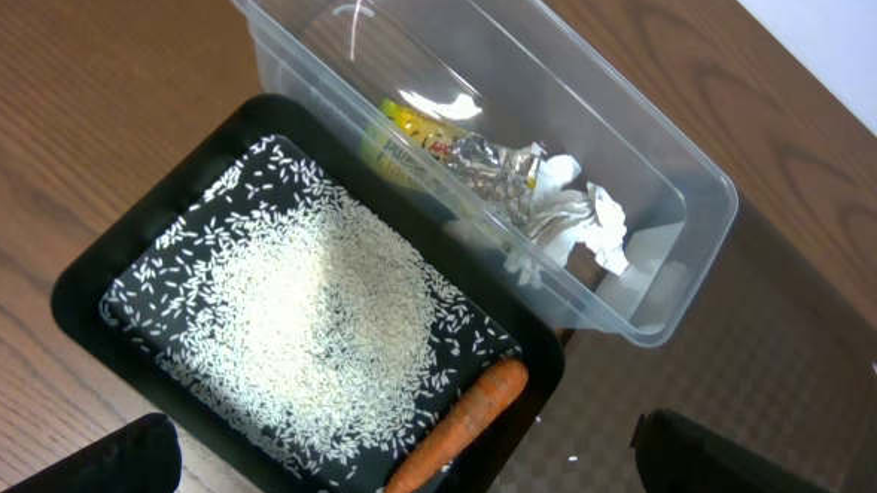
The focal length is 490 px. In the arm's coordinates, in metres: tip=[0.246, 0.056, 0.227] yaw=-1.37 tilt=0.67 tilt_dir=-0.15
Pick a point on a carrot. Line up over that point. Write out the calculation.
Carrot: pixel (495, 390)
Spot straight below the gripper: (306, 374)
Error right in the picture ≈ 0.123 m
Error up in the picture ≈ -0.010 m
Picture right, in the arm's axes = (cos(yaw), sin(yaw)) = (cos(-1.37), sin(-1.37)) = (0.199, -0.980)
Picture up, in the arm's axes = (-sin(yaw), cos(yaw)) = (0.980, 0.199)
Move = error right × picture right + error up × picture up = 0.123 × (0.199, -0.980) + (-0.010) × (0.980, 0.199) = (0.015, -0.123) m
Target = tip + move = (0.246, 0.056) + (0.015, -0.123) = (0.261, -0.067) m
Length of the move = √(0.015² + (-0.123)²) = 0.124 m
Already lined up (within 0.02 m)? 0.124 ≥ 0.02, so no
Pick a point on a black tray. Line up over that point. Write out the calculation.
Black tray: pixel (270, 115)
Spot straight below the gripper: (306, 374)
Error right in the picture ≈ -0.032 m
Error up in the picture ≈ 0.169 m
Picture right, in the arm's axes = (cos(yaw), sin(yaw)) = (cos(-1.37), sin(-1.37)) = (0.199, -0.980)
Picture up, in the arm's axes = (-sin(yaw), cos(yaw)) = (0.980, 0.199)
Move = error right × picture right + error up × picture up = -0.032 × (0.199, -0.980) + 0.169 × (0.980, 0.199) = (0.159, 0.065) m
Target = tip + move = (0.246, 0.056) + (0.159, 0.065) = (0.405, 0.121) m
Length of the move = √(0.159² + 0.065²) = 0.172 m
Already lined up (within 0.02 m)? 0.172 ≥ 0.02, so no
